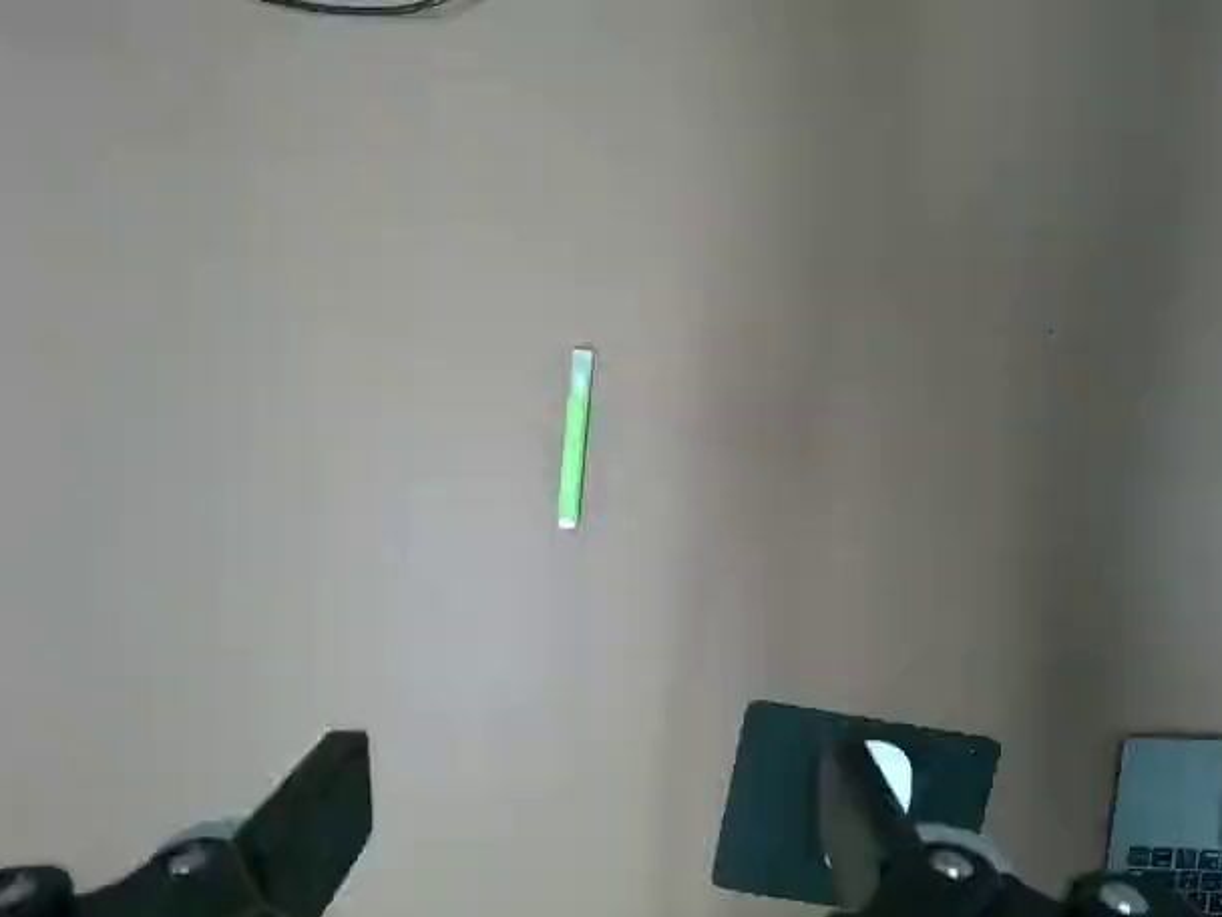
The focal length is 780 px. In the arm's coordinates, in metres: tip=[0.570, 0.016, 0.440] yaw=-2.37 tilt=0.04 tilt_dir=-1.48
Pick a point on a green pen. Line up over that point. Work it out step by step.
Green pen: pixel (583, 356)
Where the gripper would land: (626, 506)
Error right in the image ≈ -0.030 m
Error up in the image ≈ 0.113 m
Image right, in the arm's axes = (cos(yaw), sin(yaw)) = (cos(-2.37), sin(-2.37)) = (-0.717, -0.697)
Image up, in the arm's axes = (-sin(yaw), cos(yaw)) = (0.697, -0.717)
Move = error right * image right + error up * image up = -0.030 * (-0.717, -0.697) + 0.113 * (0.697, -0.717) = (0.100, -0.060) m
New position = tip + move = (0.570, 0.016) + (0.100, -0.060) = (0.670, -0.044) m
Distance to move = sqrt(0.100^2 + (-0.060)^2) = 0.117 m
Lined up before moving (within 0.02 m)? 0.117 >= 0.02, so no
